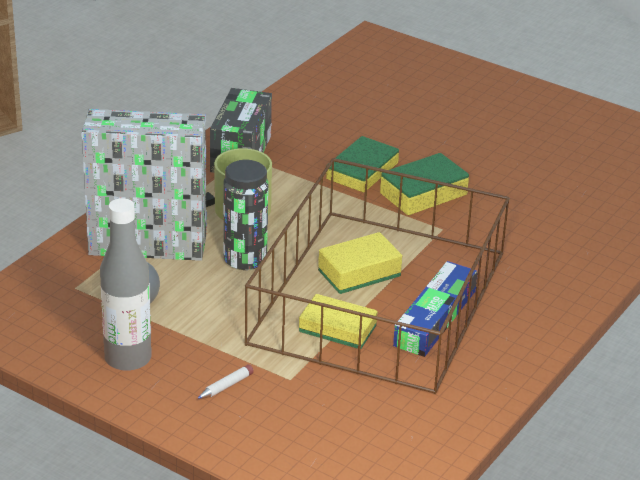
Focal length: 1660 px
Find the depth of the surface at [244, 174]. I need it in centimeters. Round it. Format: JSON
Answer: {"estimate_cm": 221}
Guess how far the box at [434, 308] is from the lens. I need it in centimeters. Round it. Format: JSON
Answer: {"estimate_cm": 217}
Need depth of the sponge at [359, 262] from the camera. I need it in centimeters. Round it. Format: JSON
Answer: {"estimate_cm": 225}
